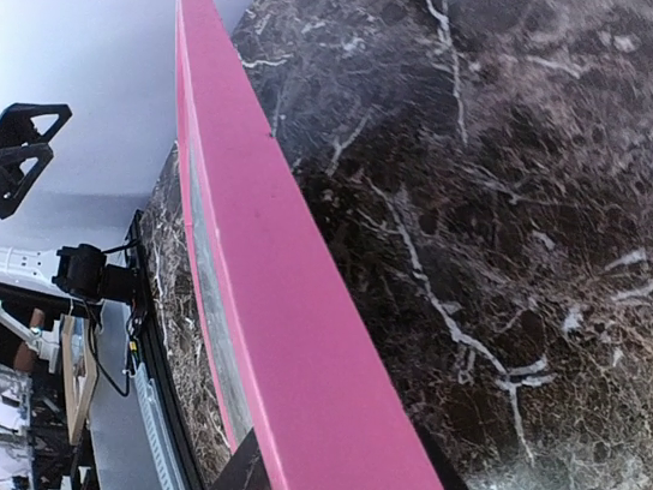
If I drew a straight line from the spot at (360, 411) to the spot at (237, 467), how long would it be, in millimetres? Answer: That's roughly 30 millimetres.
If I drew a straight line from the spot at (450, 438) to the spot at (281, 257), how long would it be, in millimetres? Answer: That's roughly 188 millimetres.
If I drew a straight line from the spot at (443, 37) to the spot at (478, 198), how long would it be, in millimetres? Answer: That's roughly 143 millimetres.
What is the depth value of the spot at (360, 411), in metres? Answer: 0.066 metres, roughly.
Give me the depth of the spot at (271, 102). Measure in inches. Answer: 18.6 inches from the camera.
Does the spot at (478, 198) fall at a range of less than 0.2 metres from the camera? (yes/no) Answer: no
